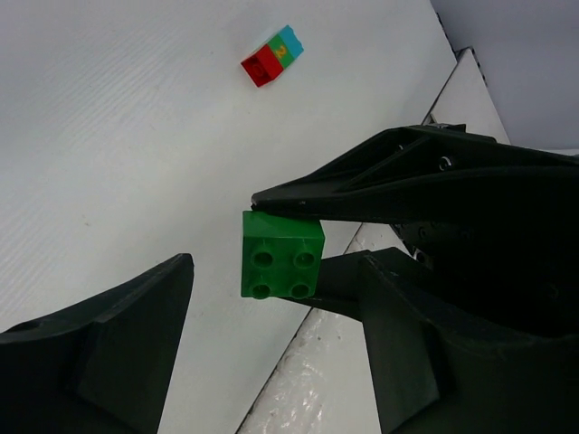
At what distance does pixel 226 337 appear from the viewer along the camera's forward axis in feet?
1.24

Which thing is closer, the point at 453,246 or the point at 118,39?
the point at 453,246

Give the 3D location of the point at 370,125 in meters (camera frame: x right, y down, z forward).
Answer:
(0.119, -0.137, 0.498)

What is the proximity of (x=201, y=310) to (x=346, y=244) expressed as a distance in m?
0.22

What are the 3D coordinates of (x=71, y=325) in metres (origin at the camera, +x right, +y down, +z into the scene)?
(-0.046, 0.022, 0.076)

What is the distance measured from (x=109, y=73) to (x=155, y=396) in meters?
0.29

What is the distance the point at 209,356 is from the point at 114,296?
0.30 m

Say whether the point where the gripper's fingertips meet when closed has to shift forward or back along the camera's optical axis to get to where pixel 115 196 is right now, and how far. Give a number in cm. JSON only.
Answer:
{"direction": "forward", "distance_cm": 15.9}

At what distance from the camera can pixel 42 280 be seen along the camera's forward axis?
0.28 metres

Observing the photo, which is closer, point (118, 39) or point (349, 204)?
point (349, 204)

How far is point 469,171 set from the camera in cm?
11.1

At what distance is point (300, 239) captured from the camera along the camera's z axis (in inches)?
5.19

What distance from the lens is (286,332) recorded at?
1.398 ft

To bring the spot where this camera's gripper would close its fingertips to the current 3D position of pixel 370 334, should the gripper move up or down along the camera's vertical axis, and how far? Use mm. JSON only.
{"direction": "down", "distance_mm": 23}

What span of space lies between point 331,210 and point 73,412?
0.322 feet

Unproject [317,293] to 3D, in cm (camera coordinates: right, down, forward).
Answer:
(1.3, 3.1, 15.4)

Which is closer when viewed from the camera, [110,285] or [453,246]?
[453,246]

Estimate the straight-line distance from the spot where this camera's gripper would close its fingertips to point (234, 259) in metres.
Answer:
0.24

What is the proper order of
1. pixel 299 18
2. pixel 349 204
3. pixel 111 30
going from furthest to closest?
pixel 299 18 → pixel 111 30 → pixel 349 204

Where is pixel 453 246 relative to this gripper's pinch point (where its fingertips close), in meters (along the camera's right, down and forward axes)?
(0.079, -0.006, 0.006)

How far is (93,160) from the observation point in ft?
0.97

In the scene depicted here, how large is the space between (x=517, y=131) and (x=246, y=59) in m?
0.65

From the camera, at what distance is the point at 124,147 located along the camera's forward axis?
1.018 ft

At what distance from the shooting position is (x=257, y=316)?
0.40m

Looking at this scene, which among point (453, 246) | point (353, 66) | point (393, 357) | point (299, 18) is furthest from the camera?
point (353, 66)

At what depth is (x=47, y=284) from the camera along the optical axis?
28.1cm

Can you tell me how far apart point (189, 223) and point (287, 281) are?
0.751 ft
